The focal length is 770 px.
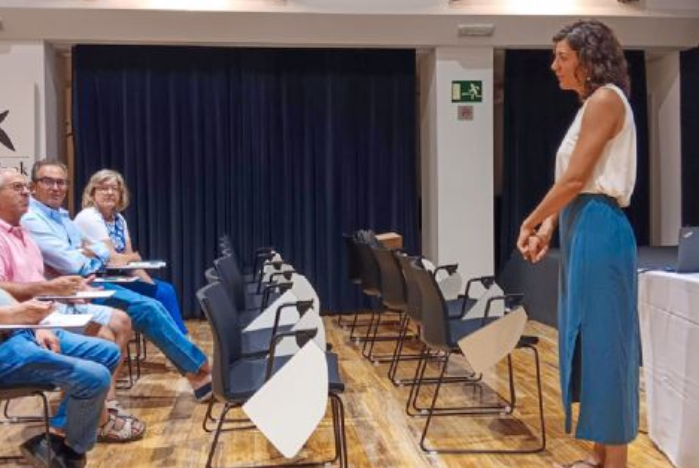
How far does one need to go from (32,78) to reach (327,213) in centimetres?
280

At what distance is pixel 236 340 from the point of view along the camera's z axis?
287 centimetres

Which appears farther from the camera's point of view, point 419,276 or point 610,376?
point 419,276

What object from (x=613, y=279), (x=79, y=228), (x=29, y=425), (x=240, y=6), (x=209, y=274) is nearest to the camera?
(x=613, y=279)

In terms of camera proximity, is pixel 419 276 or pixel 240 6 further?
pixel 240 6

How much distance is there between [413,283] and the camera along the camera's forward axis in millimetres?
3861

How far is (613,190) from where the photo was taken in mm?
2462

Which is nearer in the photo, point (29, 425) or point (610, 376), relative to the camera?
point (610, 376)

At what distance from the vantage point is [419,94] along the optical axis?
7.34 m

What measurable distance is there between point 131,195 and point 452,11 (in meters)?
3.21

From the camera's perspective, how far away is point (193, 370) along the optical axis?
3640mm

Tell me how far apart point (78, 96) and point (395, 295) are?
376 centimetres

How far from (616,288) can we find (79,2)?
16.1 ft

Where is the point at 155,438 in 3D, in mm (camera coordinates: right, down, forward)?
(-867, 916, 3407)

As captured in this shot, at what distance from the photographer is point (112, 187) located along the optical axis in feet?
14.7

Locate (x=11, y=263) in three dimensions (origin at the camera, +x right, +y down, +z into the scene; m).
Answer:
(-1.39, 0.12, 3.11)

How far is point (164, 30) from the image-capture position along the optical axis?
6.23m

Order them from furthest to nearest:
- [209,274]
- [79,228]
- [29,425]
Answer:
[79,228] → [29,425] → [209,274]

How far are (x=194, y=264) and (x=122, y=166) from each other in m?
1.10

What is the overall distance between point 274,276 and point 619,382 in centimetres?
225

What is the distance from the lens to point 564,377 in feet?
8.63

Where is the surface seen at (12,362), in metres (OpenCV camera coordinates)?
(-1.12, 0.43, 2.52)

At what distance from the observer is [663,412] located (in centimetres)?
300
